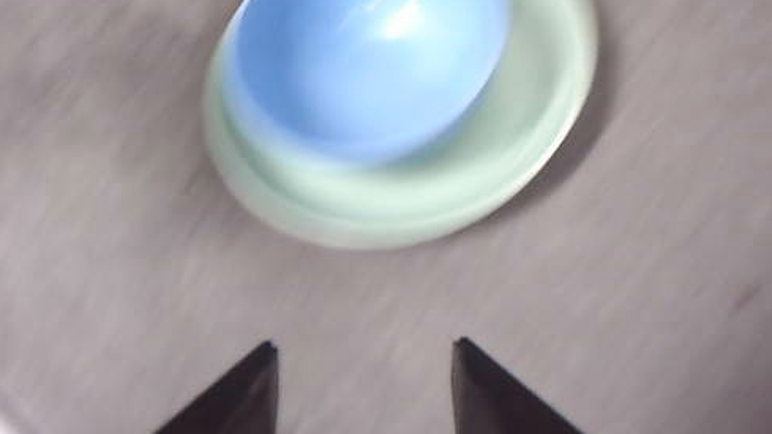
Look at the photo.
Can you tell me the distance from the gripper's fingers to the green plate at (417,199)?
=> 23.3cm in a straight line.
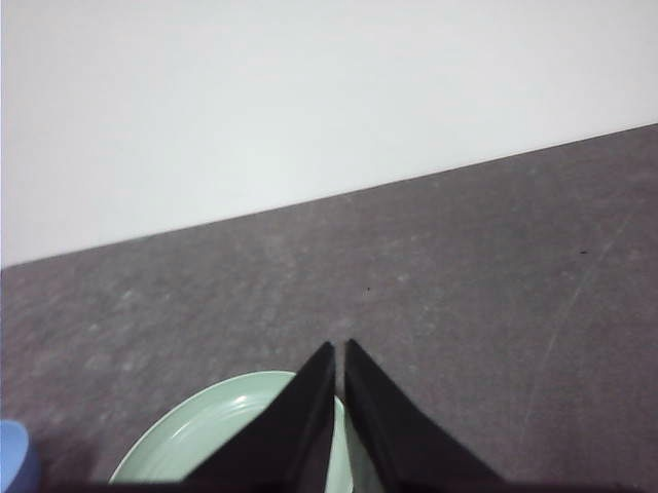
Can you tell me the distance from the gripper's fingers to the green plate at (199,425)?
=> 34.2cm in a straight line.
